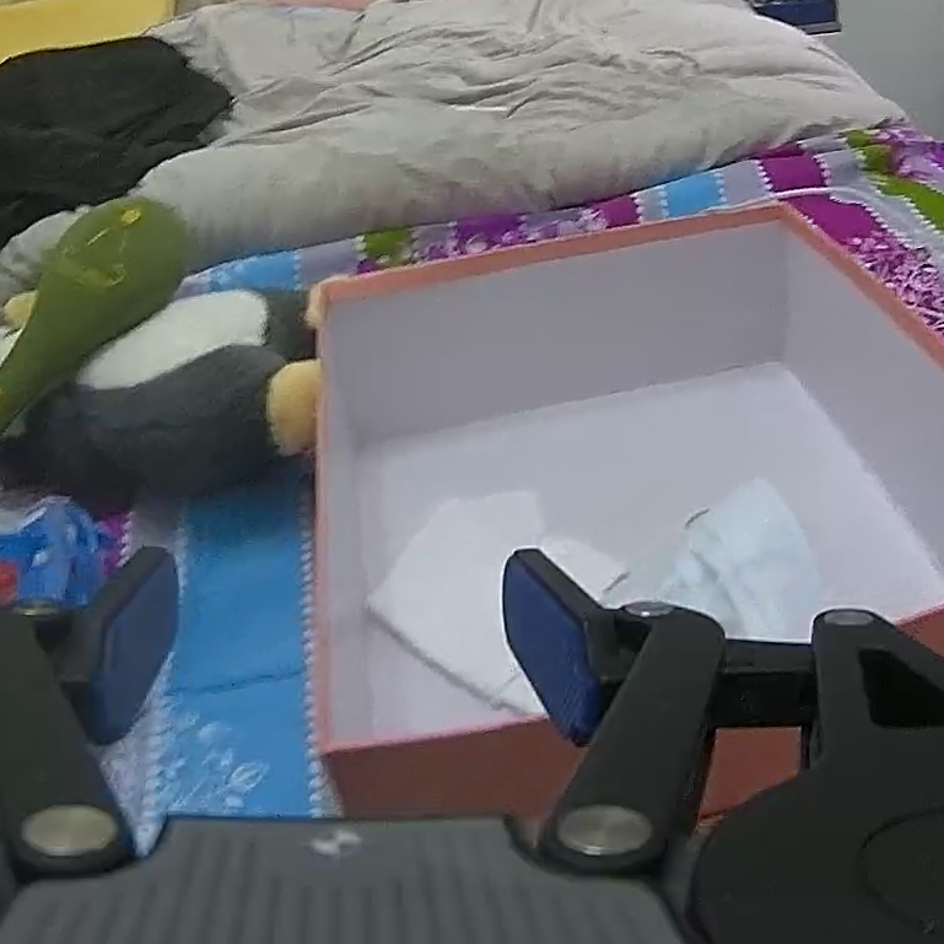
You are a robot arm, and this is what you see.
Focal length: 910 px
Estimate how far from the lens the grey-white plush penguin is. Answer in mm. Number only. 519
Hey, how wide's the grey-white plush penguin (mm)? Number only. 110
Checking: how far is the orange box from my camera right now (mm)? Number only. 592
how far is it the grey-white plush penguin at 199,397 to the orange box at 621,375
Answer in mm. Number only. 280
